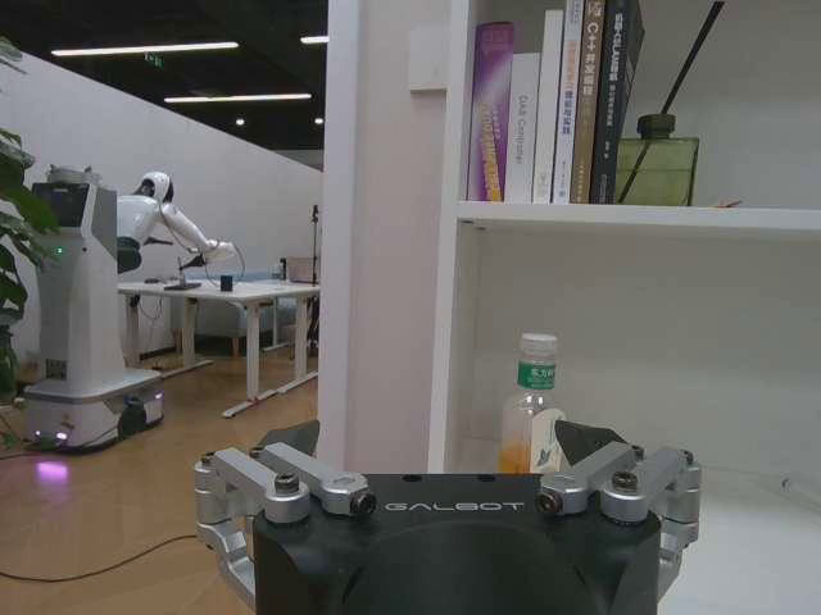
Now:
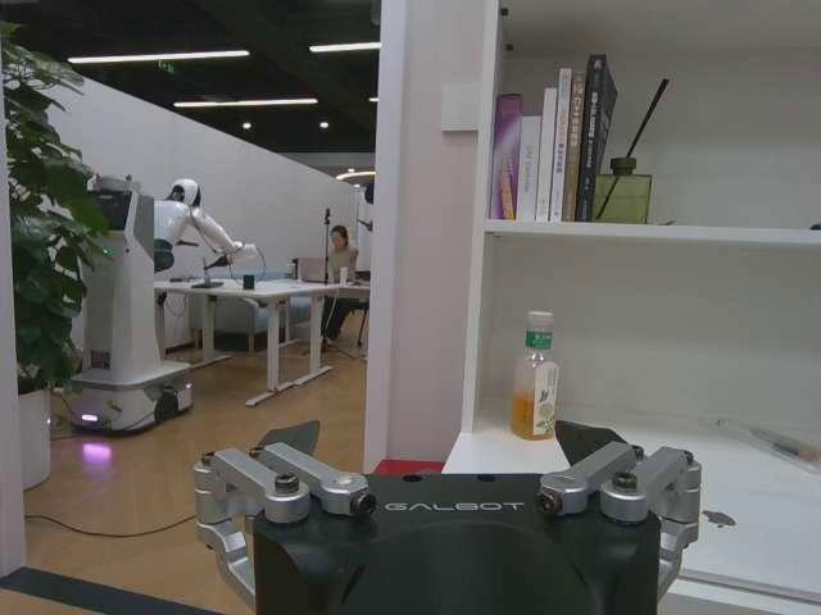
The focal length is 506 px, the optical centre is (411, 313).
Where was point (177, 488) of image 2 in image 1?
[130, 517]
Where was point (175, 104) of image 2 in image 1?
[165, 99]
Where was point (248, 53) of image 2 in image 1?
[236, 44]
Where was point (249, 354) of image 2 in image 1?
[234, 358]
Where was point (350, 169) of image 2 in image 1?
hidden
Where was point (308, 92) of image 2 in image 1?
[301, 87]
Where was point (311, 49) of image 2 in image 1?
[301, 40]
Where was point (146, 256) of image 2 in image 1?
[108, 256]
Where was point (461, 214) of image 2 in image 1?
[435, 200]
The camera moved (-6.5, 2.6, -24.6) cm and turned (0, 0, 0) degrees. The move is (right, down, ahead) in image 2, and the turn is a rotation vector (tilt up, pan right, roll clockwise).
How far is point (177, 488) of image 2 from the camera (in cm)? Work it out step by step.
Match in image 1: (130, 517)
Lens distortion: small
With the camera's turn undone = (130, 517) rotated by (0, 0, 0) degrees = (130, 517)
Parallax in x = 130 - 177 = -47 px
Pixels from centre = 130 - 411 = -281 px
Depth = (focal length · move right - pixels from centre · move ahead) / parallax = (506 · (-6.5) - (-281) · (-24.6)) / (-47) = (-3289 - 6912.6) / (-47) = -10201.6 / (-47) = 217.1 cm
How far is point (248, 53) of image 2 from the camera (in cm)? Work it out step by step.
Match in image 1: (236, 44)
Lens distortion: small
With the camera's turn undone = (236, 44) rotated by (0, 0, 0) degrees = (236, 44)
Parallax in x = 236 - 248 = -12 px
Pixels from centre = 236 - 411 = -175 px
Depth = (focal length · move right - pixels from centre · move ahead) / parallax = (506 · (-6.5) - (-175) · (-24.6)) / (-12) = (-3289 - 4305) / (-12) = -7594 / (-12) = 632.8 cm
